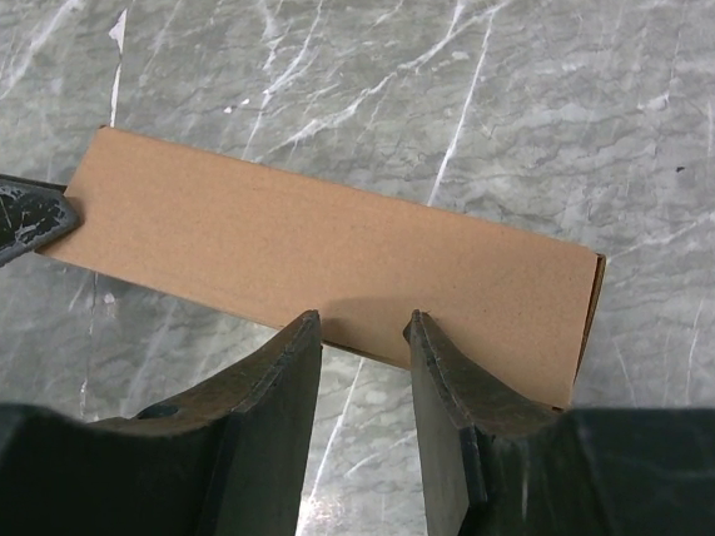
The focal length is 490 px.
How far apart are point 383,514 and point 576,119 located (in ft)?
0.718

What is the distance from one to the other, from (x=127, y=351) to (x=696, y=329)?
28.3 cm

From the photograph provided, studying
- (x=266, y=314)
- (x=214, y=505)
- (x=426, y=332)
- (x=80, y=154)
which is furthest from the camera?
(x=80, y=154)

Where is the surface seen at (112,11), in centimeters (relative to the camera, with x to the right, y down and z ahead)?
(-14.8, -15.5, 30.2)

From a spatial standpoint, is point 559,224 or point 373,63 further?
point 373,63

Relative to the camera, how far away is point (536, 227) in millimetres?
243

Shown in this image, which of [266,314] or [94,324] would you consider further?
[94,324]

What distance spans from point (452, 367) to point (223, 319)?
182mm

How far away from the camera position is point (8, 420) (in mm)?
35

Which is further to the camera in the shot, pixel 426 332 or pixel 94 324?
pixel 94 324

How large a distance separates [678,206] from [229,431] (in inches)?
9.79

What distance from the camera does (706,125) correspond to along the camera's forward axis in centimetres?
24.0

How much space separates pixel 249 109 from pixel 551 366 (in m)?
0.214

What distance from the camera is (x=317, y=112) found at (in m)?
0.271

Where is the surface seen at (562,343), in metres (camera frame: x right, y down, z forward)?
(0.062, 0.023, 0.145)

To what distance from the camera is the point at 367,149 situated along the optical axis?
0.863 feet

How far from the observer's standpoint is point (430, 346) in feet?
0.370

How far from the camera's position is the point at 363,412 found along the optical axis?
0.239 meters

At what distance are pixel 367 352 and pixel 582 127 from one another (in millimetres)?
180

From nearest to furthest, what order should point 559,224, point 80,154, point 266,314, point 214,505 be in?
point 214,505 → point 266,314 → point 559,224 → point 80,154

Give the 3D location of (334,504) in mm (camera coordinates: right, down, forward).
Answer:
(-10, 112, 234)

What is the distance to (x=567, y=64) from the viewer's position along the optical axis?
25.6 centimetres

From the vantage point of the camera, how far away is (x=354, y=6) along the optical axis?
0.280 meters
